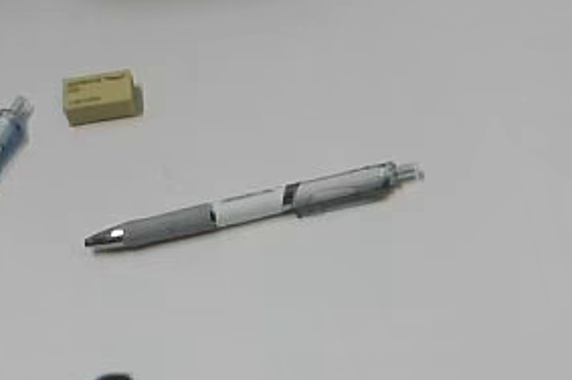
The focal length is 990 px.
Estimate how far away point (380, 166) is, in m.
0.436
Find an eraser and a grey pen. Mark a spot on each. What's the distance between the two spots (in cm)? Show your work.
Eraser: pixel (102, 96), depth ~ 46.2 cm
Grey pen: pixel (362, 184), depth ~ 43.2 cm
Gap in the image plane ~ 12.9 cm
Depth gap = 46.2 - 43.2 = 3.0 cm
Distance = sqrt(gap in the image plane**2 + depth gap**2) = sqrt(12.9**2 + 3.0**2) = 13.2 cm
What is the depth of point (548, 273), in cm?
41.0
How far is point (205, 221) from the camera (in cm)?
42.1
